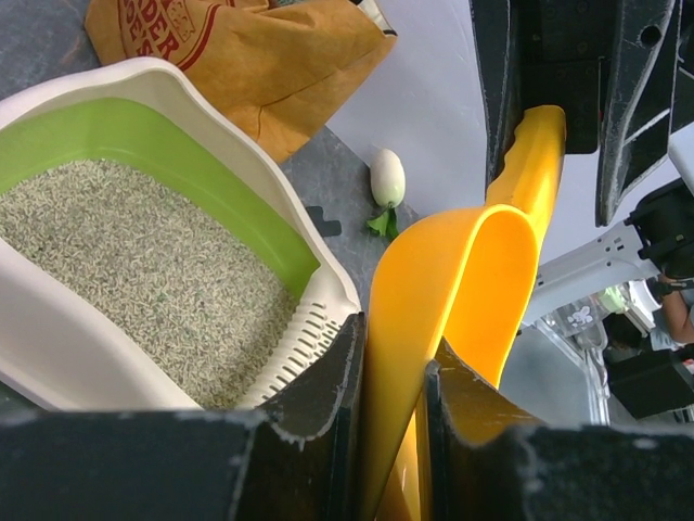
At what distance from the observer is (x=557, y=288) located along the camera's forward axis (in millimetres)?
581

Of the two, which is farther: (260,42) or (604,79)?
(260,42)

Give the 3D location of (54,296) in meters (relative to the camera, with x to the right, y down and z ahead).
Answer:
(-0.170, 0.021, 0.293)

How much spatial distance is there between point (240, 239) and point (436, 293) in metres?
0.472

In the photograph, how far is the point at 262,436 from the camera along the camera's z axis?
0.123ft

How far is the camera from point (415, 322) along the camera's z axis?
0.362ft

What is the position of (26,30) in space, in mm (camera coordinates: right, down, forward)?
(-341, -246, 539)

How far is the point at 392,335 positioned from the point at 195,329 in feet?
1.286

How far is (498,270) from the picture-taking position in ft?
0.521

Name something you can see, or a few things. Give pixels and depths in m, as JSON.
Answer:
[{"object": "white radish toy", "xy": [386, 179], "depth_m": 0.801}, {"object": "litter", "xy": [137, 282], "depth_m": 0.461}]

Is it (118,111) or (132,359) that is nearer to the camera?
(132,359)

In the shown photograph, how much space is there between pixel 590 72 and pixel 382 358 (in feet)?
0.660

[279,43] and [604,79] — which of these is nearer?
[604,79]

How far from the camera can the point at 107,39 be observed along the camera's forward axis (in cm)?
55.7

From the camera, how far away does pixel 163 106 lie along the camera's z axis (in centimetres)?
47.5

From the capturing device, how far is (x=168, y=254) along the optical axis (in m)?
0.492

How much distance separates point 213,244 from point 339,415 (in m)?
0.481

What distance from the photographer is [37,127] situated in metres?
0.418
